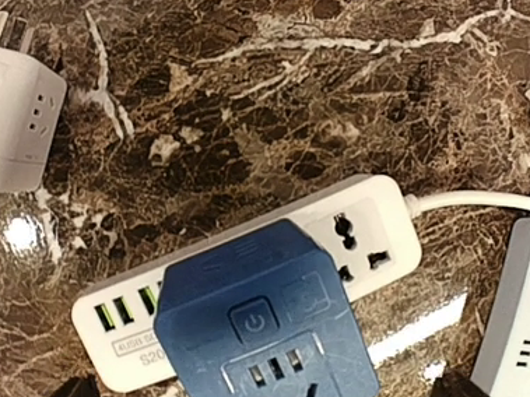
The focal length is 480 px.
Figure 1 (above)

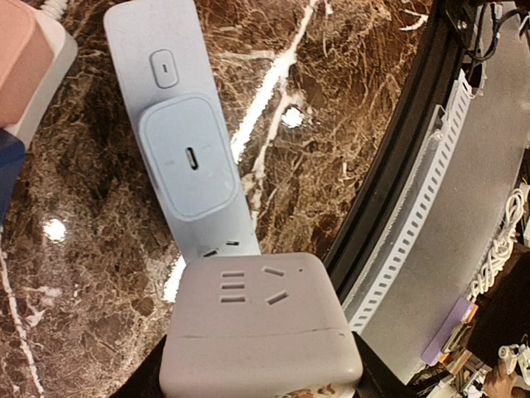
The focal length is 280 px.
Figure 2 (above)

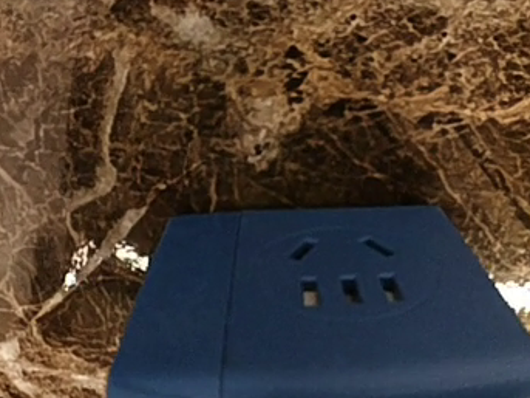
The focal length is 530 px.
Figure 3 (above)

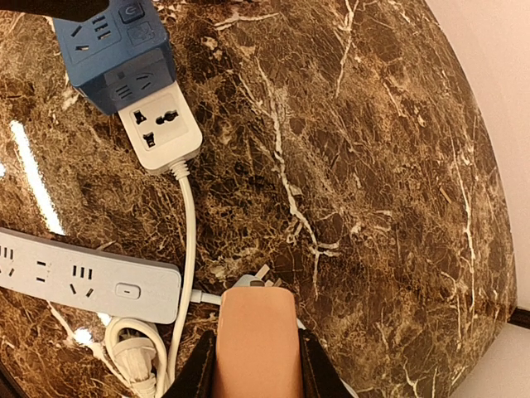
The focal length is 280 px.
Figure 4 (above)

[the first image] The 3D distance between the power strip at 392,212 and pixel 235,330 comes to 4.0 inches.
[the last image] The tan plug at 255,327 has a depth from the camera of 3.2 inches.
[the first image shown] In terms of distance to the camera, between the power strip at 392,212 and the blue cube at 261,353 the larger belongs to the power strip.
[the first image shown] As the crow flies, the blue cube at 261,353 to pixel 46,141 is 5.5 inches.
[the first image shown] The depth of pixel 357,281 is 8.3 inches.
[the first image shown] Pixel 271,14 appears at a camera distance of 9.2 inches.
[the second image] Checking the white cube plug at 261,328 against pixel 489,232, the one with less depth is the white cube plug at 261,328.
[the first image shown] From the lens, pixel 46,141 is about 8.2 inches away.
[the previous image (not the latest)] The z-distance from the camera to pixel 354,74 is 4.2 inches.
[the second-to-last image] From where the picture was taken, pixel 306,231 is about 4.0 inches away.
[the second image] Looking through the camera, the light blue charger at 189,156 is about 3.7 inches away.
